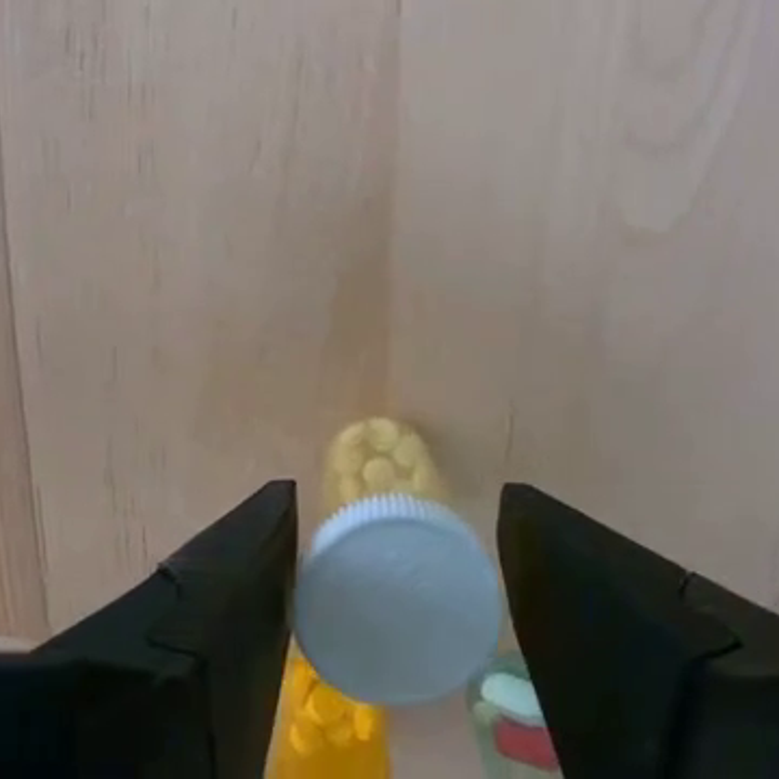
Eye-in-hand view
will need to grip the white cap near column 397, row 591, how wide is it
2.6 cm
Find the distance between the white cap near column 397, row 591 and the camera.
8.9 cm.
